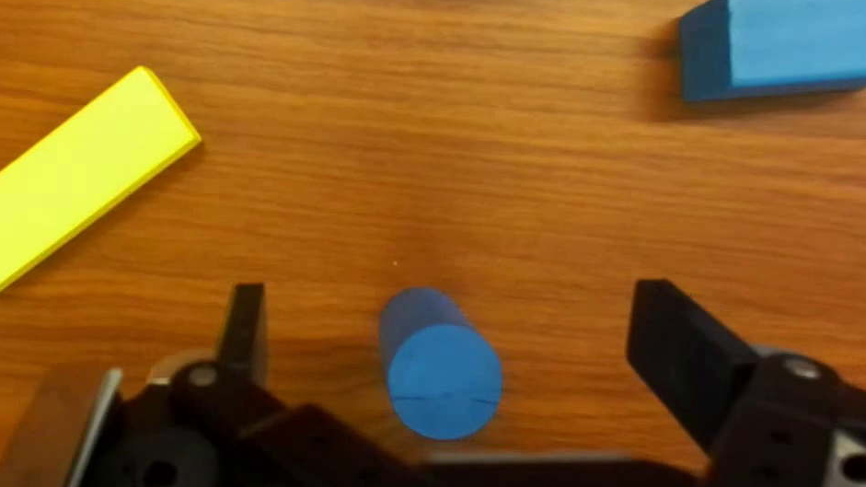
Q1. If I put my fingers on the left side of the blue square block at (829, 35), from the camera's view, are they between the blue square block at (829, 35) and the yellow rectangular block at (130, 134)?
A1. yes

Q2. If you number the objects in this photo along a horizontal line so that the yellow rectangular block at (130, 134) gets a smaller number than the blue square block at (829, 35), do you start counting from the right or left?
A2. left

